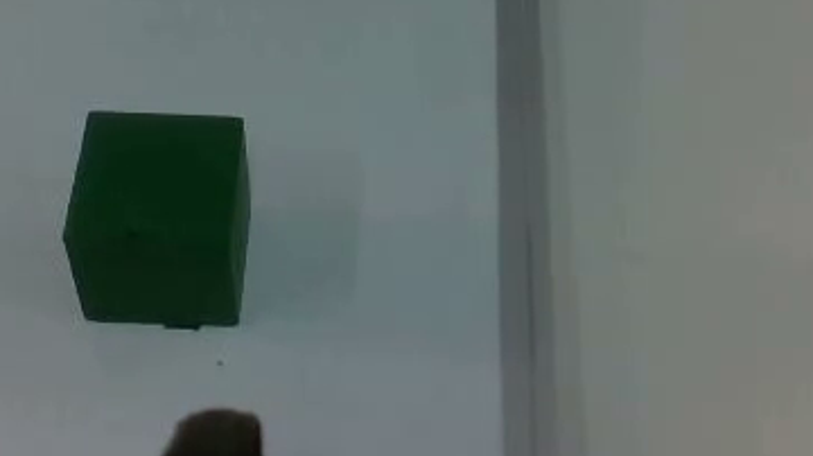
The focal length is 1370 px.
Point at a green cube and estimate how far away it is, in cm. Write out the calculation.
Position in the image: (161, 222)
Opposite edges: (152, 323), (161, 113)
Size in pixels = sqrt((161 - 152)^2 + (323 - 113)^2) = 210 px
Physical size ≈ 6.6 cm
Distance from the camera = focal length * physical size / size in pixels = 1370 * 6.6 / 210 = 43.1 cm
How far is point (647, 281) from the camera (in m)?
0.45
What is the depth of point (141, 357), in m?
0.43
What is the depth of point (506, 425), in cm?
41.3
